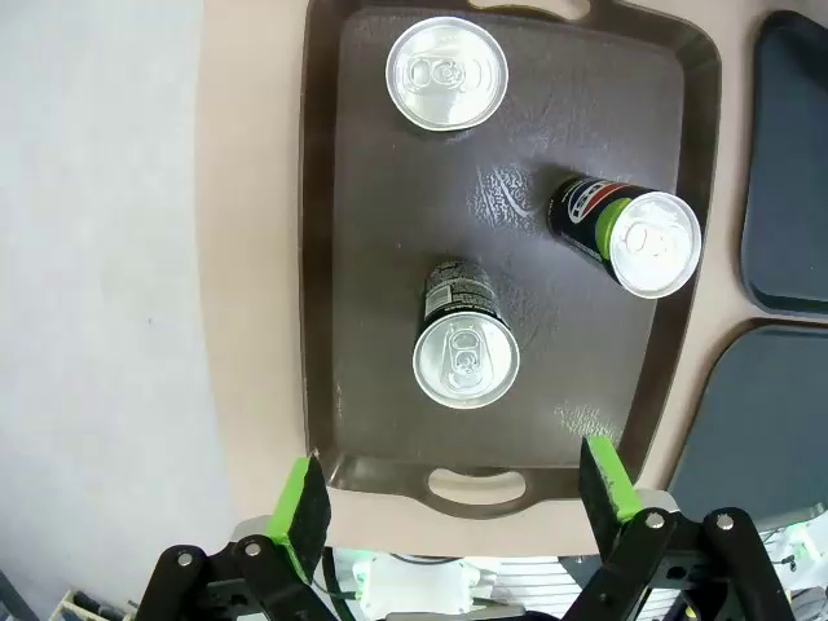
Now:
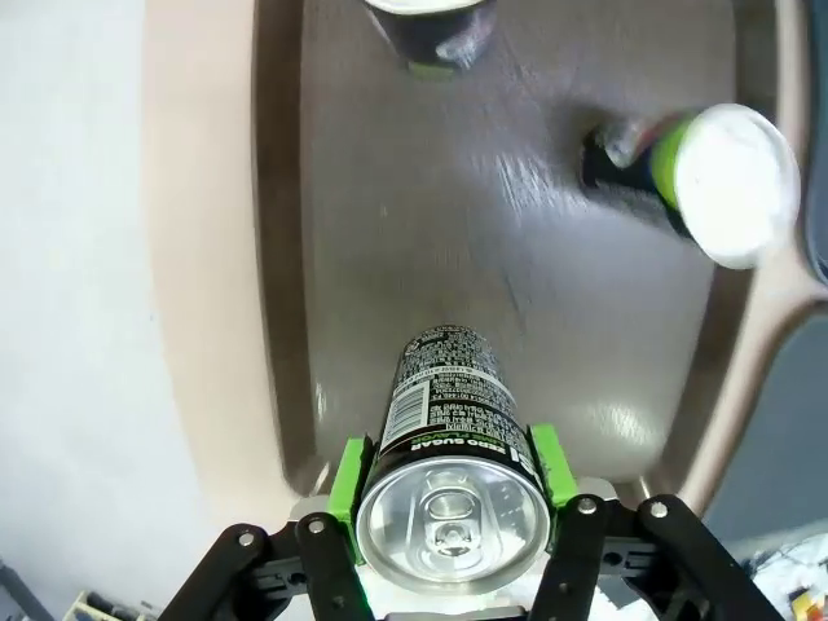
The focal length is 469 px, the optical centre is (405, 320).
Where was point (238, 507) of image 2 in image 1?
[256, 491]
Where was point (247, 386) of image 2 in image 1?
[277, 385]
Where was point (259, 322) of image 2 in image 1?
[291, 333]
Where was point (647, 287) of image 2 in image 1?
[603, 309]
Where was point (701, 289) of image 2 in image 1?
[650, 310]
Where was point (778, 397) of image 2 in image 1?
[719, 400]
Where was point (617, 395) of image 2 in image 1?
[580, 396]
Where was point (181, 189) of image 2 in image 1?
[230, 223]
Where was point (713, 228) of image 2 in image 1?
[636, 276]
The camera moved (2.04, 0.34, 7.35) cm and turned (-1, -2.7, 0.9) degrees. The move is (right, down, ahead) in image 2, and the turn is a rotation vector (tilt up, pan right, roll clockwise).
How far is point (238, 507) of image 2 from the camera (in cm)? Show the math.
Match in image 1: (256, 491)
Lens distortion: too large to triangulate
Depth ~ 34.5 cm
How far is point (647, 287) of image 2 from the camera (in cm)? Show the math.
Match in image 1: (603, 309)
Lens distortion: too large to triangulate
Depth ~ 27.8 cm
